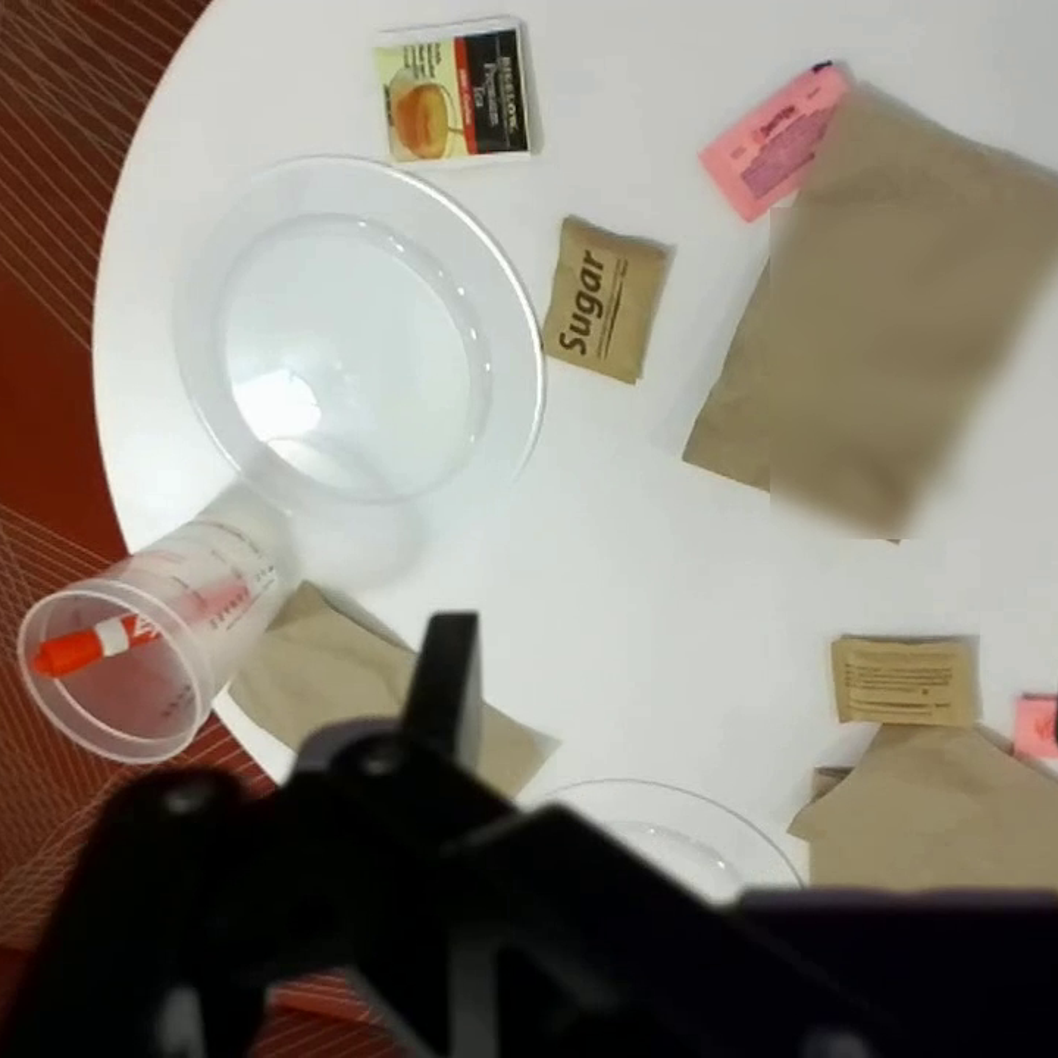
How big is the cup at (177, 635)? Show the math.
Physical size ≈ 13.8 cm
Edge pixels: (46, 713), (290, 569)
Size in pixels = √((290 − 46)² + (713 − 569)²) = 283 px
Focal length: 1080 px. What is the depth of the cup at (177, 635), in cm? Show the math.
Depth = focal length × physical size / size in pixels = 1080 × 13.8 / 283 = 52.7 cm
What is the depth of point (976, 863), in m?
0.559
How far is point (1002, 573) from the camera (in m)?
0.490
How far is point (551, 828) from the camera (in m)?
0.096
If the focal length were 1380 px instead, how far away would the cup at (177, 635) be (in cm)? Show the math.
Depth = focal length × physical size / size in pixels = 1380 × 13.8 / 283 = 67.3 cm
